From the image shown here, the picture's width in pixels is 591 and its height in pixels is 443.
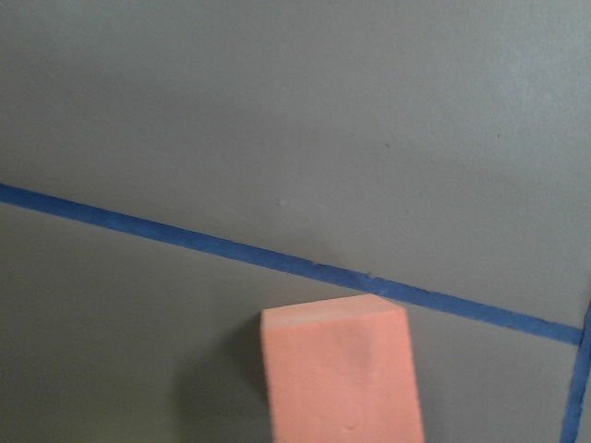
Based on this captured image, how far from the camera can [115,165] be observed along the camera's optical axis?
0.241 meters

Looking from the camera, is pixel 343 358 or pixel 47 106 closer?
pixel 343 358

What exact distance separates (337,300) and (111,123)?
161mm

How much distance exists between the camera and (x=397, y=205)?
0.820ft

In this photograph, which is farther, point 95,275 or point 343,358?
point 95,275

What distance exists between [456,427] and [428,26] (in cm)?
23.6

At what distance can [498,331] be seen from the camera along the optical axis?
0.816 feet

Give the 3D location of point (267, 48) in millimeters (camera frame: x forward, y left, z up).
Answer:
(252, 17, 103)

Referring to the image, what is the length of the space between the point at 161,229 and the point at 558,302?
23.4 cm

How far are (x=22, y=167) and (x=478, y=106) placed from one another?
0.869ft

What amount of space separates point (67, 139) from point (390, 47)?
19.4 cm

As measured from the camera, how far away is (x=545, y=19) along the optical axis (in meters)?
0.265

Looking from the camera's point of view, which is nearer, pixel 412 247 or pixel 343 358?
pixel 343 358

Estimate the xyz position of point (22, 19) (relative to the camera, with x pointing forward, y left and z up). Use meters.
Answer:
(0.243, 0.156, 0.117)

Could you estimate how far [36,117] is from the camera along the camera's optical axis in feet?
0.787

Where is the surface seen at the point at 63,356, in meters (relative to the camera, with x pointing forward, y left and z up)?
(0.231, 0.126, -0.072)

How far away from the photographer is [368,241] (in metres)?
0.247

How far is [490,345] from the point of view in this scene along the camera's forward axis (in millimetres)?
248

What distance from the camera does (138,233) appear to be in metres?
0.239

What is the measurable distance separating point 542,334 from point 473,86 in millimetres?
153

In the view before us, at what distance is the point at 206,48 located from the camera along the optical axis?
0.249m
